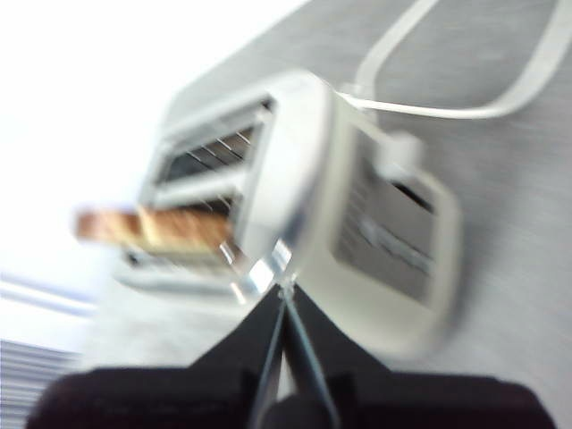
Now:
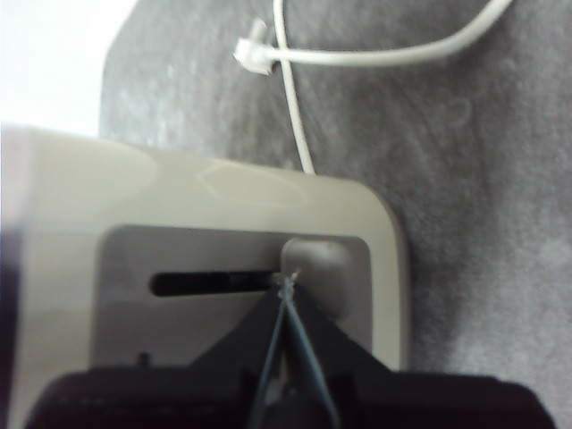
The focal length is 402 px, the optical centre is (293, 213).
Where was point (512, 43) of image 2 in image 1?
[540, 117]
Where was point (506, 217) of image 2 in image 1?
[529, 203]
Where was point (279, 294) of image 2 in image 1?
on the gripper
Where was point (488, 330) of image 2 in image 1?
[513, 264]
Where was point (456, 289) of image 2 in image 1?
[494, 244]
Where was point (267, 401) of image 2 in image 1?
on the gripper
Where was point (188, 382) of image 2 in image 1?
on the gripper
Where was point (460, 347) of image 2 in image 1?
[493, 276]
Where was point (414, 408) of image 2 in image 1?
on the gripper
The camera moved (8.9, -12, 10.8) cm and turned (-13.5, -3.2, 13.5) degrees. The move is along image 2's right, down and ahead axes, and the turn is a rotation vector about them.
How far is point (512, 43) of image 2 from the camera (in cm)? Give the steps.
In image 1: (540, 117)
Lens distortion: small
With the camera's turn undone = (540, 117) rotated by (13.5, 3.2, -13.5) degrees = (556, -66)
Disparity in y = -66 − 43 = -109 px
Pixels from centre = -66 − 213 = -279 px
Depth = (focal length × move down − pixels from centre × move ahead) / disparity = (402 × (-12) − (-279) × 10.8) / (-109) = (-4824 − (-3013.2)) / (-109) = -1810.8 / (-109) = 16.6 cm
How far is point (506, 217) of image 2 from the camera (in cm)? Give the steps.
In image 1: (529, 203)
Lens distortion: small
With the camera's turn undone = (529, 203) rotated by (13.5, 3.2, -13.5) degrees = (552, 41)
Disparity in y = 41 − 217 = -176 px
Pixels from centre = 41 − 213 = -172 px
Depth = (focal length × move down − pixels from centre × move ahead) / disparity = (402 × (-12) − (-172) × 10.8) / (-176) = (-4824 − (-1857.6)) / (-176) = -2966.4 / (-176) = 16.9 cm
